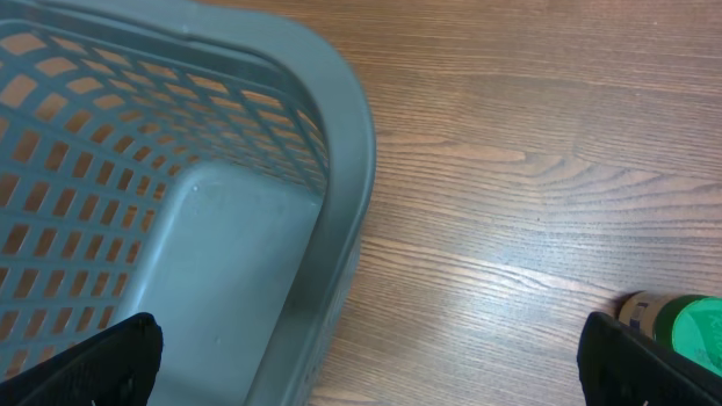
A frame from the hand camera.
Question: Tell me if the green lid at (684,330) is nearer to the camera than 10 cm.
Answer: No.

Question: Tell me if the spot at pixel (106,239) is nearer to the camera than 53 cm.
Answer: Yes.

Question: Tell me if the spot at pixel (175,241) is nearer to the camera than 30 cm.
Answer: No.

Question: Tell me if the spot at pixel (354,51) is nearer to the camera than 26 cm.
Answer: No.

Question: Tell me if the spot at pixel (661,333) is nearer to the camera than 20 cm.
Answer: No.

